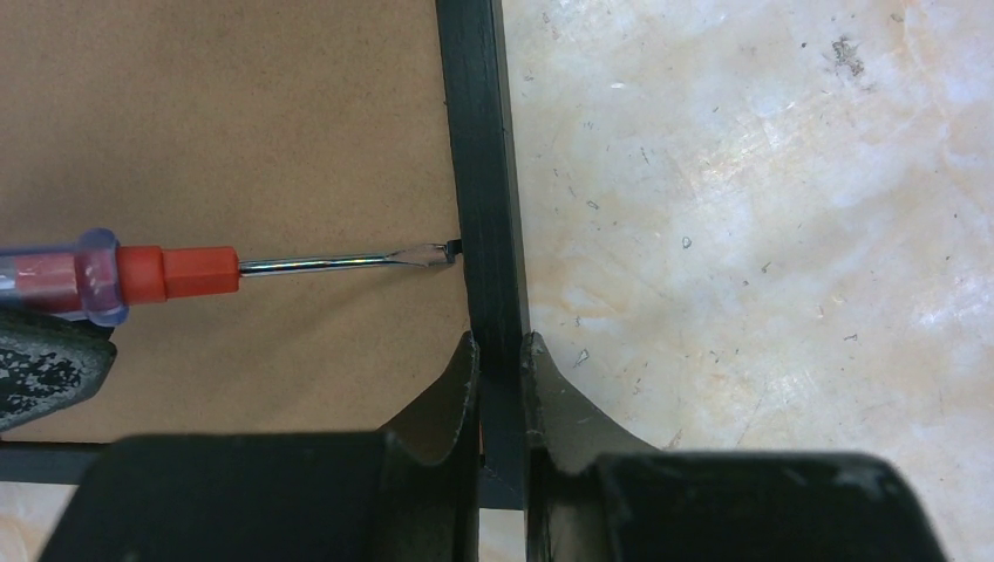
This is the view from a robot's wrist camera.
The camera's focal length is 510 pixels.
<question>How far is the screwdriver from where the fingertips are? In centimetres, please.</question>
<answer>about 10.2 cm</answer>
